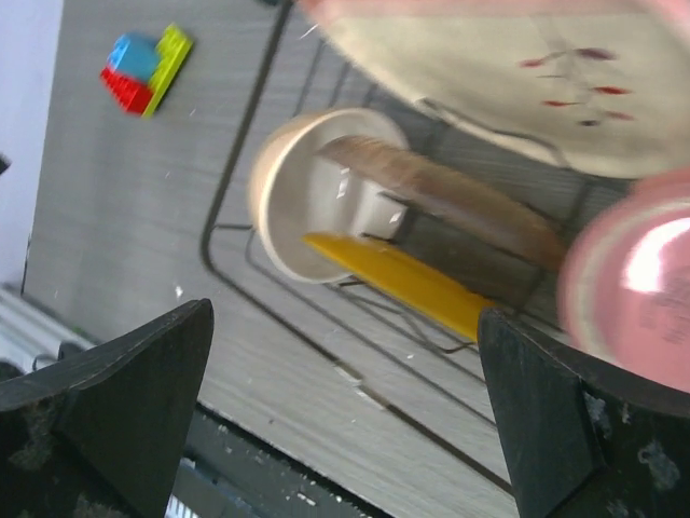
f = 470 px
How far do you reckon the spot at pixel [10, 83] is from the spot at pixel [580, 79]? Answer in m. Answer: 0.746
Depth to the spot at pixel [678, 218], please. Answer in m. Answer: 0.159
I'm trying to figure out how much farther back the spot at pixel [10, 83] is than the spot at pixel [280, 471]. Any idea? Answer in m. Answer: 0.227
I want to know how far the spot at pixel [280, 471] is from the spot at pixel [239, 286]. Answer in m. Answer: 0.175
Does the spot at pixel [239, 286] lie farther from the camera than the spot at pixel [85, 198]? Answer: No.
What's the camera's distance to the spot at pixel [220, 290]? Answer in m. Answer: 0.467
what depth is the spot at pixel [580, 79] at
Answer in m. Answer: 0.200
